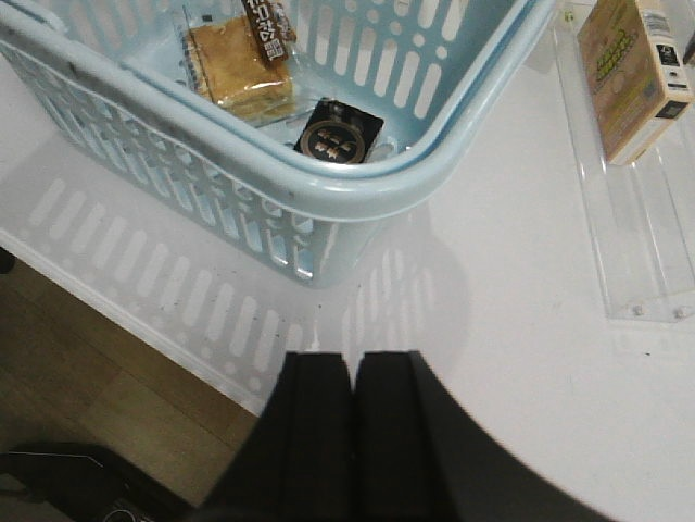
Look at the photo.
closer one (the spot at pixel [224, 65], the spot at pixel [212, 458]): The spot at pixel [224, 65].
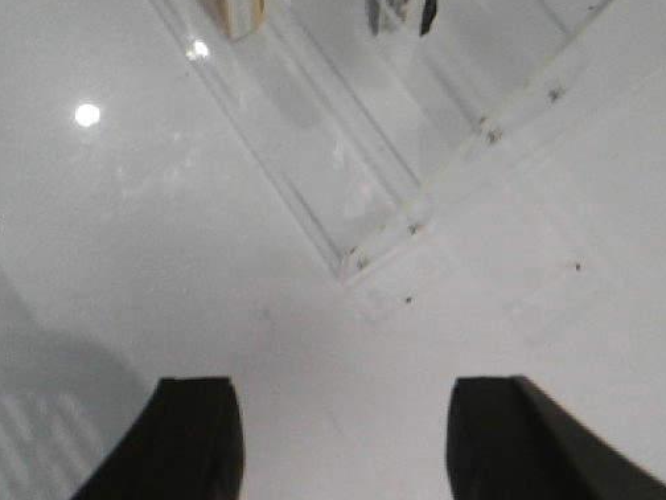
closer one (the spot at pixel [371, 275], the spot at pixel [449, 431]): The spot at pixel [449, 431].
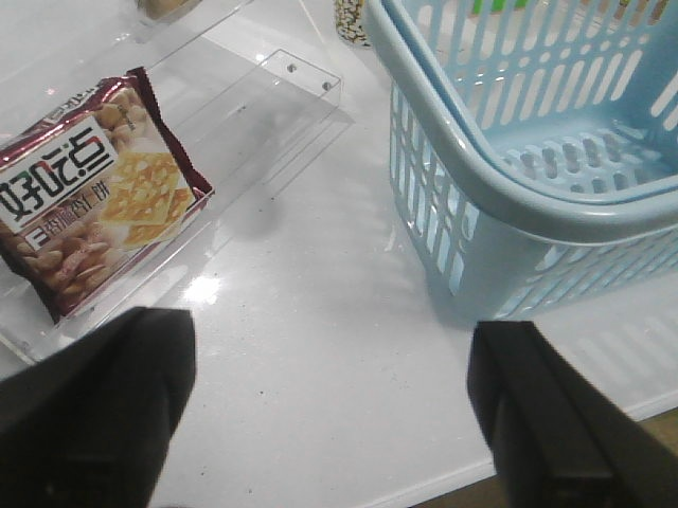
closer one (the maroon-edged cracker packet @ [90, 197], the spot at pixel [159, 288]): The maroon-edged cracker packet @ [90, 197].
